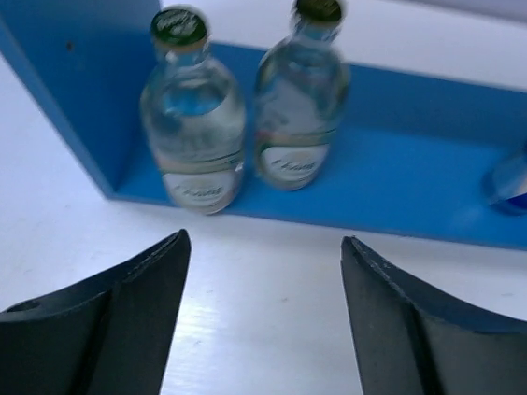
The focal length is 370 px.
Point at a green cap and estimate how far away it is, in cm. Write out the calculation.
Position in the image: (179, 29)
Edges: (150, 28), (206, 28)
Size in the image = 206 - 150 = 56 px
True size ≈ 2.6 cm
Distance from the camera = focal length · true size / size in the image = 370 · 2.6 / 56 = 17.2 cm
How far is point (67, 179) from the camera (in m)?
0.326
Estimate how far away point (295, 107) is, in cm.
23.3
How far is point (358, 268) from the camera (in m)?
0.118
